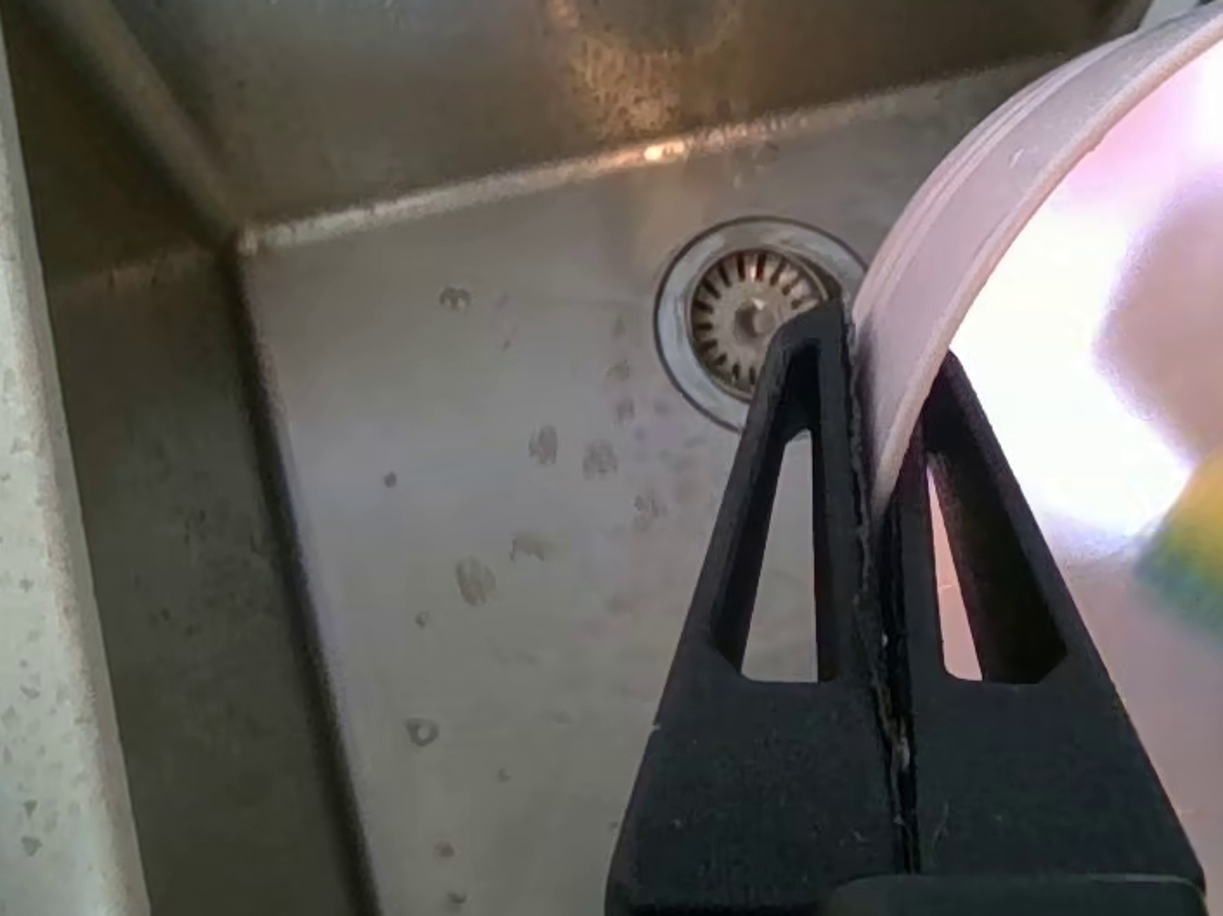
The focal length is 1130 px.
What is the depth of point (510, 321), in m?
0.520
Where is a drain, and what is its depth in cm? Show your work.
Location: (757, 269)
Opposite edges: (674, 381), (804, 227)
Size in the image = sqrt((804 - 674)^2 + (381 - 227)^2) = 202 px
Real size ≈ 10.1 cm
Distance from the camera = focal length * real size / size in the image = 1130 * 10.1 / 202 = 56.5 cm
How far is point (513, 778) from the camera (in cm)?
46.5
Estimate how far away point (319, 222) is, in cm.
51.4
